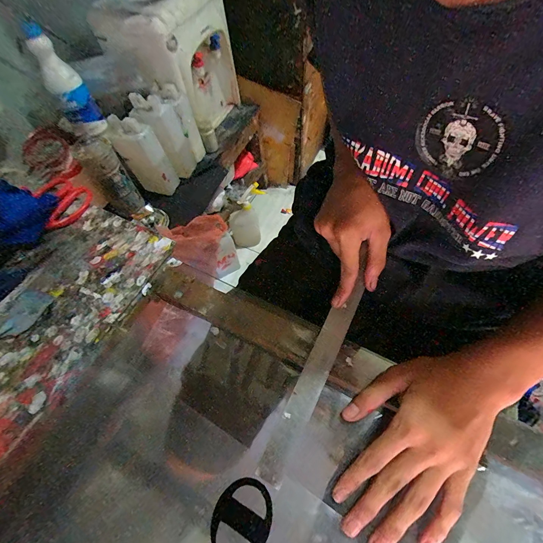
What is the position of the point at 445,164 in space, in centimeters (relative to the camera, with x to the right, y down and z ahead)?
(15.3, -9.4, 25.2)

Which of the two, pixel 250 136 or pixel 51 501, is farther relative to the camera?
pixel 250 136

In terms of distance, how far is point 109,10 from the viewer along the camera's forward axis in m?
0.688

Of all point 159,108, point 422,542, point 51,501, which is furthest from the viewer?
point 159,108

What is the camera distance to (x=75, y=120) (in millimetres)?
644

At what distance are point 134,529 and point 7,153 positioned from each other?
948mm

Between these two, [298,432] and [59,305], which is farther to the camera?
[59,305]

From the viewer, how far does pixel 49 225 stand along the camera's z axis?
1.350ft

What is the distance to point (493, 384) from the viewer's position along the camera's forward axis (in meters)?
0.254

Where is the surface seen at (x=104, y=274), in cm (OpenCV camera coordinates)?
(-22.2, 0.4, 38.0)

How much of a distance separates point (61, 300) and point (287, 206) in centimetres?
98.7

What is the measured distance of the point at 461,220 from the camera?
10.13 inches

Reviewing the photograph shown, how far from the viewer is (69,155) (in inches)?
26.03

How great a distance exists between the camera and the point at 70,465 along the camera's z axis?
0.302 metres

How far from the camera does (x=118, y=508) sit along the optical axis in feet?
0.996

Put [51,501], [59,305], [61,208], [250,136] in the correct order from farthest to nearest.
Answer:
[250,136], [61,208], [59,305], [51,501]

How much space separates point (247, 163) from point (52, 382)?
95.3cm

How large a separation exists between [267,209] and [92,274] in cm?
88.9

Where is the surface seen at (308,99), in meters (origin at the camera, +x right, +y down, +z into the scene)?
(0.124, -0.583, 0.966)

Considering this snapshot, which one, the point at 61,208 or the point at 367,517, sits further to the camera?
the point at 61,208

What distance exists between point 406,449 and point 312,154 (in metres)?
1.192

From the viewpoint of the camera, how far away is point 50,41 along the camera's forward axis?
58.6 cm

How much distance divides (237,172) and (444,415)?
3.321ft
